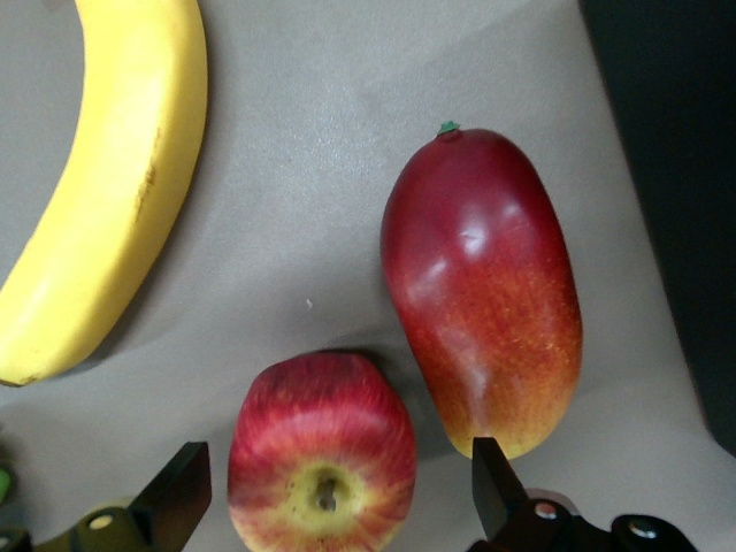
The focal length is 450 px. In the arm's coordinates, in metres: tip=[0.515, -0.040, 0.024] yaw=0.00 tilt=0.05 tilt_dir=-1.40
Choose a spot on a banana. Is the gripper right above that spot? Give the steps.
Banana: pixel (90, 252)
Spot straight below the gripper: (343, 449)
Error right in the picture ≈ -0.085 m
Error up in the picture ≈ 0.075 m
Picture right, in the arm's axes = (cos(yaw), sin(yaw)) = (cos(0.00), sin(0.00)) = (1.000, 0.000)
Picture up, in the arm's axes = (-sin(yaw), cos(yaw)) = (0.000, 1.000)
Move = error right * picture right + error up * picture up = -0.085 * (1.000, 0.000) + 0.075 * (0.000, 1.000) = (-0.085, 0.075) m
Goal = tip + move = (0.515, -0.040) + (-0.085, 0.075) = (0.430, 0.035) m
Length of the move = sqrt((-0.085)^2 + 0.075^2) = 0.113 m
Lined up (within 0.02 m)? 0.113 >= 0.02, so no
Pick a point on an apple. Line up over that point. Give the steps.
Apple: pixel (323, 465)
Spot straight below the gripper: (343, 449)
Error right in the picture ≈ -0.004 m
Error up in the picture ≈ 0.012 m (measured parallel to the ground, though from here the point appears below the landing spot)
Picture right, in the arm's axes = (cos(yaw), sin(yaw)) = (cos(0.00), sin(0.00)) = (1.000, 0.000)
Picture up, in the arm's axes = (-sin(yaw), cos(yaw)) = (0.000, 1.000)
Move = error right * picture right + error up * picture up = -0.004 * (1.000, 0.000) + 0.012 * (0.000, 1.000) = (-0.004, 0.012) m
Goal = tip + move = (0.515, -0.040) + (-0.004, 0.012) = (0.511, -0.028) m
Length of the move = sqrt((-0.004)^2 + 0.012^2) = 0.013 m
Lined up before the move (within 0.02 m)? 0.013 < 0.02, so yes
